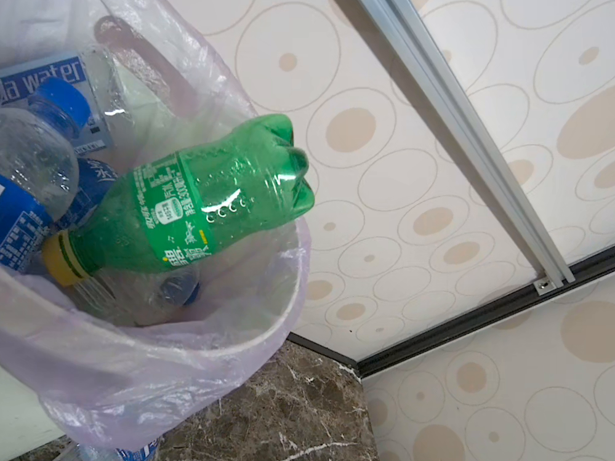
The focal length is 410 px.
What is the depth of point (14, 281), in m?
0.131
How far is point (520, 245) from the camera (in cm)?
69.3
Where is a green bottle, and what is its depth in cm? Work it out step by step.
Position in the image: (228, 189)
Opposite edges: (46, 266), (304, 155)
Apparent span = √((304 − 46)² + (266 − 155)²) = 281 px
Physical span ≈ 16.6 cm
Distance from the camera = focal length × physical span / apparent span = 410 × 16.6 / 281 = 24.2 cm
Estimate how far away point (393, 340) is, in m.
0.930
